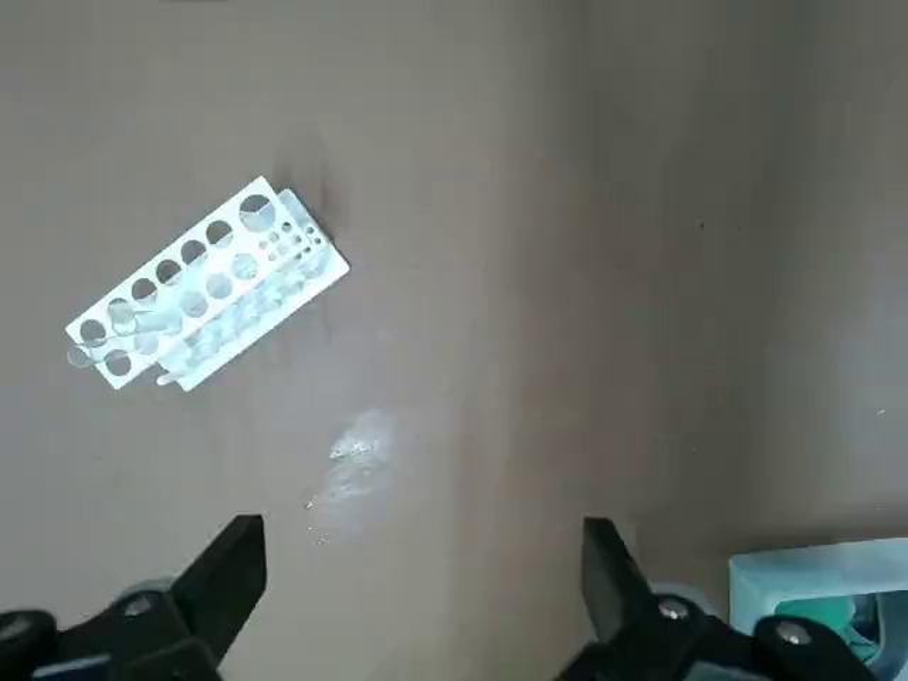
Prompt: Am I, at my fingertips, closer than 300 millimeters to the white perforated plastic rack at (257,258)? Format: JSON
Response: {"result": false}

